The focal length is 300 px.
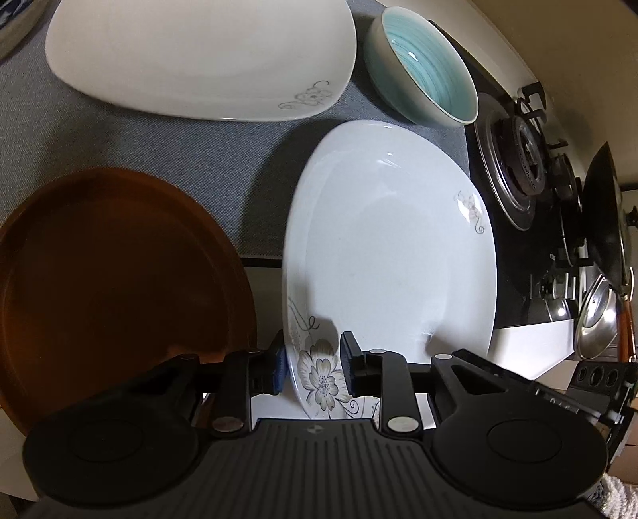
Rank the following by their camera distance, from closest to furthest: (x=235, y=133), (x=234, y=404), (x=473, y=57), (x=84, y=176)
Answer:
(x=234, y=404), (x=84, y=176), (x=235, y=133), (x=473, y=57)

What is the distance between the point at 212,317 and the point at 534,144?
45.4 centimetres

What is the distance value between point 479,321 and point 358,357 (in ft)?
0.544

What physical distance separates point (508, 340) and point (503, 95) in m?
0.394

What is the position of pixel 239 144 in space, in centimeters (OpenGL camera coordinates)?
(-3.9, 6.5, -14.3)

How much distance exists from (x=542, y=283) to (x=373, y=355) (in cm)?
45.4

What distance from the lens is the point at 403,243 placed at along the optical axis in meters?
0.207

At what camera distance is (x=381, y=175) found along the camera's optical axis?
188 mm

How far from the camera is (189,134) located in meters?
0.130

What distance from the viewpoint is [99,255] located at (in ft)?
0.356

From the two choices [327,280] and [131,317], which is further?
[327,280]

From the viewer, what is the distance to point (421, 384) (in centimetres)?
9.2

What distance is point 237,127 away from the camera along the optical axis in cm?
14.3

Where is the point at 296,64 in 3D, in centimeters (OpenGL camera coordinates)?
(-1.1, 12.1, -14.7)

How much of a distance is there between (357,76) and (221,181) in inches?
5.36

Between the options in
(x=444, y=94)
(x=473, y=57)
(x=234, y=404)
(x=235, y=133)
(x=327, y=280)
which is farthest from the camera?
(x=473, y=57)

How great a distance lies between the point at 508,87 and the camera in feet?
1.329

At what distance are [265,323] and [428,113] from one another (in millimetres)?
177

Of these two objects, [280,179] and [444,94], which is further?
[444,94]

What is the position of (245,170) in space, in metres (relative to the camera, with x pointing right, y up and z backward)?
(-0.035, 0.050, -0.144)

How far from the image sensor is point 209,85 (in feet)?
0.412

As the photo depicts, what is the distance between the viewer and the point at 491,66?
1.221ft
